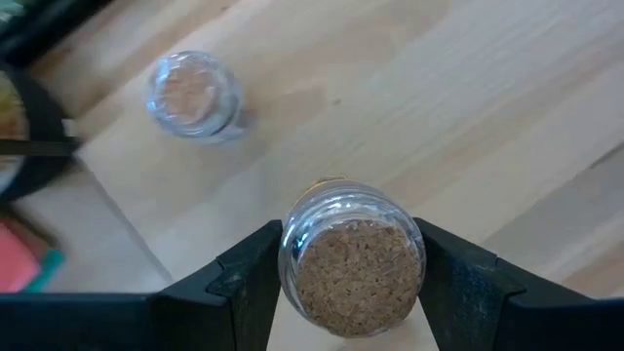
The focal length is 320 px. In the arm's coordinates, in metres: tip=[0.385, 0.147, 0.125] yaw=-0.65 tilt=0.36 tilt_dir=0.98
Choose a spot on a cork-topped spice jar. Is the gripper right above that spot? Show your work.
Cork-topped spice jar: pixel (352, 268)
Going straight down, the gripper lands at: (343, 233)
Offset right in the image ≈ 0.000 m
Offset up in the image ≈ -0.004 m
Image right, in the arm's axes = (cos(yaw), sin(yaw)) = (cos(-0.65), sin(-0.65)) = (0.796, -0.605)
Image up, in the arm's axes = (-sin(yaw), cos(yaw)) = (0.605, 0.796)
Move = offset right × image right + offset up × image up = 0.000 × (0.796, -0.605) + (-0.004) × (0.605, 0.796) = (-0.002, -0.003) m
New position = tip + move = (0.385, 0.147) + (-0.002, -0.003) = (0.383, 0.144) m
Distance to move = √((-0.002)² + (-0.003)²) = 0.004 m
Lined up (within 0.02 m)? 0.004 < 0.02, so yes
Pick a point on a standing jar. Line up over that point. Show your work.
Standing jar: pixel (193, 96)
Going straight down, the gripper lands at: (343, 233)
Offset right in the image ≈ -0.065 m
Offset up in the image ≈ 0.055 m
Image right, in the arm's axes = (cos(yaw), sin(yaw)) = (cos(-0.65), sin(-0.65)) = (0.796, -0.605)
Image up, in the arm's axes = (-sin(yaw), cos(yaw)) = (0.605, 0.796)
Move = offset right × image right + offset up × image up = -0.065 × (0.796, -0.605) + 0.055 × (0.605, 0.796) = (-0.018, 0.083) m
New position = tip + move = (0.385, 0.147) + (-0.018, 0.083) = (0.367, 0.230) m
Distance to move = √((-0.018)² + 0.083²) = 0.085 m
Lined up before moving (within 0.02 m)? 0.085 ≥ 0.02, so no
